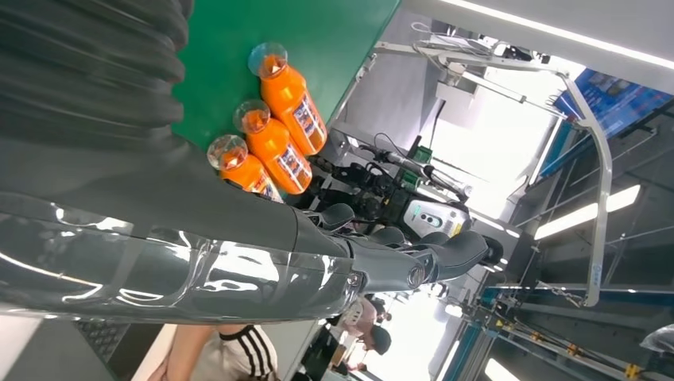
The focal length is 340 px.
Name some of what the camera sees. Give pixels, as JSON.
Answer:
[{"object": "striped sleeve", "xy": [238, 345]}]

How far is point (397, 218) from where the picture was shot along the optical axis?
1.91 m
